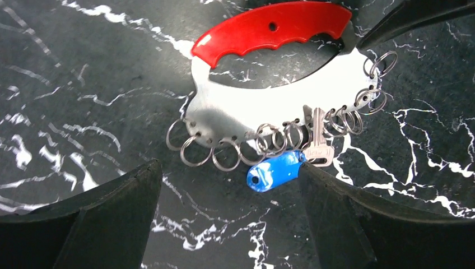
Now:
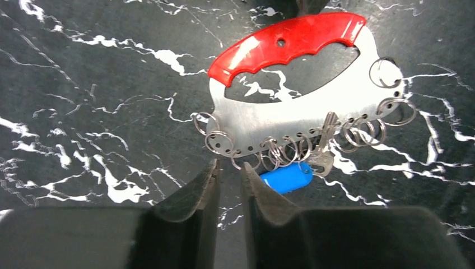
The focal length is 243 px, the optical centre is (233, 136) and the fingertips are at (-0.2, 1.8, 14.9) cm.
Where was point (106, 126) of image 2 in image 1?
[95, 119]
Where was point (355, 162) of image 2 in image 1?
[354, 179]
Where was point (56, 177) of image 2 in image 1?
[5, 179]
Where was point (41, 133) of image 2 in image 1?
out of view
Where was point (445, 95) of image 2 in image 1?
[427, 128]
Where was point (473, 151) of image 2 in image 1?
[436, 175]
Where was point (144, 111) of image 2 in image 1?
[150, 108]
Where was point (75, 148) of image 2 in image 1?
[43, 143]
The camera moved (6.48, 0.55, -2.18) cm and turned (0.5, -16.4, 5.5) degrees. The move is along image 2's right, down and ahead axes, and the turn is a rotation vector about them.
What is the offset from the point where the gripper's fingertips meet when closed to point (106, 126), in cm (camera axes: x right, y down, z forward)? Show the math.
In image 1: (95, 119)
Lens distortion: small
With the camera's turn undone = (95, 119) rotated by (-0.5, 16.4, -5.5) degrees = (175, 132)
Disparity in x = 175 − 106 = 69 px
Pixels from centre = 175 − 233 = -58 px
Depth = (focal length × move right − pixels from centre × move ahead) ÷ disparity = (243 × 6.48 − (-58) × (-2.18)) ÷ 69 = (1574.64 − 126.44) ÷ 69 = 1448.2 ÷ 69 = 21.0 cm
Right of the camera = (x − centre x) × depth ÷ focal length = (106 − 233) × 21.0 ÷ 243 = -11.0 cm
Down from the camera = (y − centre y) × depth ÷ focal length = (126 − 136) × 21.0 ÷ 243 = -0.9 cm
Offset = (right, down, depth) − fingertips = (-11.0, -0.9, 21.0) − (-0.2, 1.8, 14.9) = (-10.8, -2.7, 6.1) cm
Between the fingers? no
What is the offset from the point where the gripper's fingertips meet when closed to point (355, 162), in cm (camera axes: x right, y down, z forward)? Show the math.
In image 1: (354, 179)
Lens distortion: small
With the camera's turn undone = (354, 179) rotated by (-0.5, 16.4, -5.5) degrees = (464, 173)
Disparity in x = 464 − 355 = 109 px
Pixels from centre = 464 − 233 = 231 px
Depth = (focal length × move right − pixels from centre × move ahead) ÷ disparity = (243 × 6.48 − 231 × (-2.18)) ÷ 109 = (1574.64 − (-503.58)) ÷ 109 = 2078.22 ÷ 109 = 19.1 cm
Right of the camera ≈ 9.8 cm
Down from the camera ≈ 2.0 cm
Offset = (right, down, depth) − fingertips = (9.8, 2.0, 19.1) − (-0.2, 1.8, 14.9) = (10.0, 0.2, 4.2) cm
Between the fingers? no
